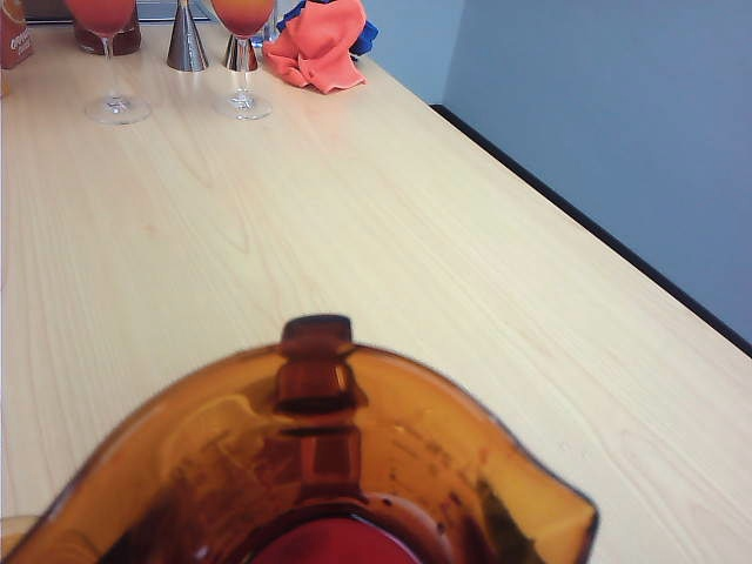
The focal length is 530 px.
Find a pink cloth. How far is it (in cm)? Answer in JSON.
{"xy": [309, 53], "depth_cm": 79.9}
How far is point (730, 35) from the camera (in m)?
1.407
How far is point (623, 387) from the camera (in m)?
0.455
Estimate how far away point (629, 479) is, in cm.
38.9
